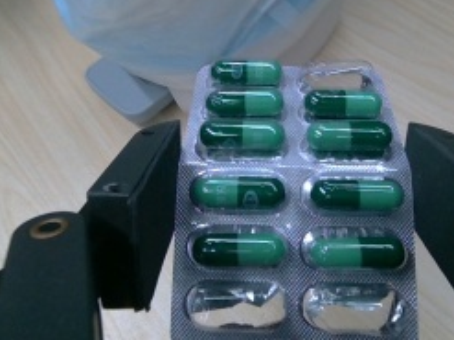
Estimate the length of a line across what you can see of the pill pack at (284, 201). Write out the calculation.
Actual size ~ 5.0 cm
Opposite edges: (177, 199), (414, 204)
Size in pixels = sqrt((414 - 177)**2 + (204 - 199)**2) = 237 px
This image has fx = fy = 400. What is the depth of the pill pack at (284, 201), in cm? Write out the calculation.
Depth = focal length * actual size / size in pixels = 400 * 5.0 / 237 = 8.4 cm
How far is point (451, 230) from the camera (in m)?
0.076
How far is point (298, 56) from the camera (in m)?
0.287
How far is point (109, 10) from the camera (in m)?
0.186
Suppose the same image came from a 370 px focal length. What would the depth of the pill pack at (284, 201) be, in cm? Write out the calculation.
Depth = focal length * actual size / size in pixels = 370 * 5.0 / 237 = 7.8 cm
